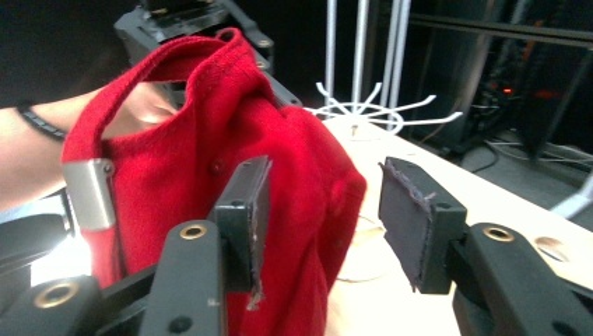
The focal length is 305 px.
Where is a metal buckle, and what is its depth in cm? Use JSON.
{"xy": [87, 192], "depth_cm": 11.9}
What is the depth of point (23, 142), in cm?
27.5
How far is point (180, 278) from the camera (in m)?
0.055
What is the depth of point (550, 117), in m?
1.435
